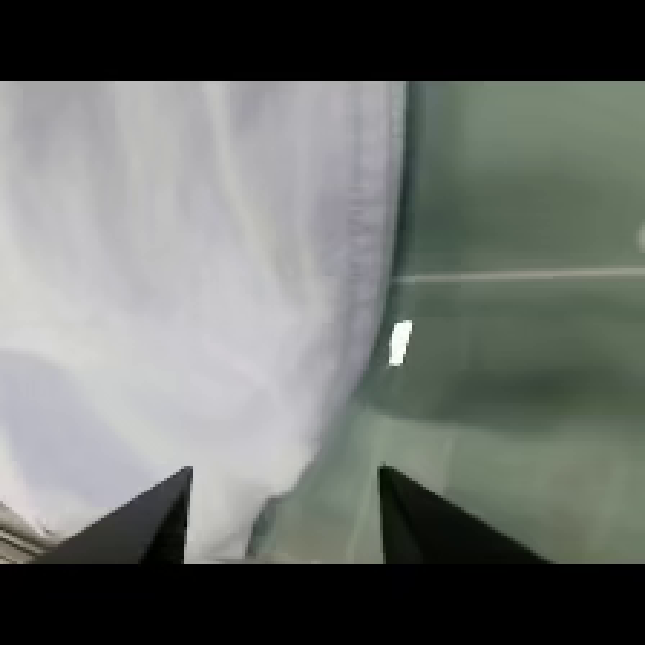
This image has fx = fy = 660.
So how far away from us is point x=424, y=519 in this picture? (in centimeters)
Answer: 16 cm
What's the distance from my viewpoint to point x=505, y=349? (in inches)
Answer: 6 in
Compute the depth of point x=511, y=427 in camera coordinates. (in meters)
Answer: 0.16 m
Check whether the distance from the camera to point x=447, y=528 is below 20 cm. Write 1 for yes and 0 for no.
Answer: 1
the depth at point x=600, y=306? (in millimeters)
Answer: 131 mm
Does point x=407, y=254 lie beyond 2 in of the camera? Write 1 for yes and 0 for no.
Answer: 1
